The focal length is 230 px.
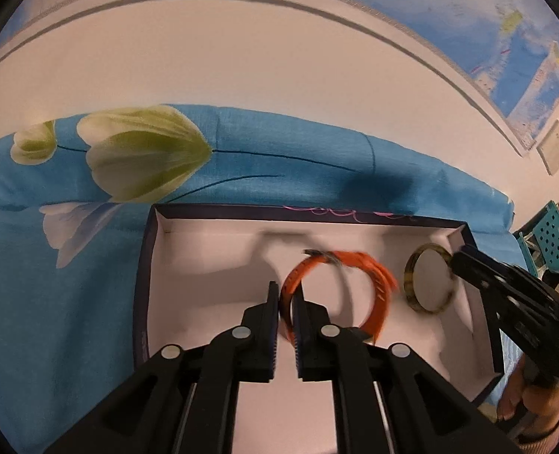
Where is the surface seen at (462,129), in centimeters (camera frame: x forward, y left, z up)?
(18.6, -21.3, 11.5)

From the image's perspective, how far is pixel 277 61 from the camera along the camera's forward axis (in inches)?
5.26

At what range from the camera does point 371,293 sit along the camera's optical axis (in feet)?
0.51

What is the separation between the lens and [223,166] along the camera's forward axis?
0.596ft

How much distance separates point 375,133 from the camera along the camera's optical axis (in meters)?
0.20

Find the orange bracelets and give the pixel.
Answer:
(372, 272)

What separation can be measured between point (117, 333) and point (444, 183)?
350 millimetres

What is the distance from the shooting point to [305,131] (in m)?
0.18

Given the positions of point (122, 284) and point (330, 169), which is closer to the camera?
point (122, 284)

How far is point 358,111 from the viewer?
17.6 cm

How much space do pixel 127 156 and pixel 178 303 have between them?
127 millimetres

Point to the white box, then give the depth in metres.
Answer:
(206, 256), 0.135 metres

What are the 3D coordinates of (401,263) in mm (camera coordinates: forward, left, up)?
(174, -104, -31)

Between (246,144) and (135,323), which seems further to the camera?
(246,144)

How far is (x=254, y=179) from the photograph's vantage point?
19.4 centimetres

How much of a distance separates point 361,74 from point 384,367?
0.626ft

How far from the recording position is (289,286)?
118 millimetres

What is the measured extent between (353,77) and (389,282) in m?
0.16

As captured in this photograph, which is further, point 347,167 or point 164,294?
point 347,167
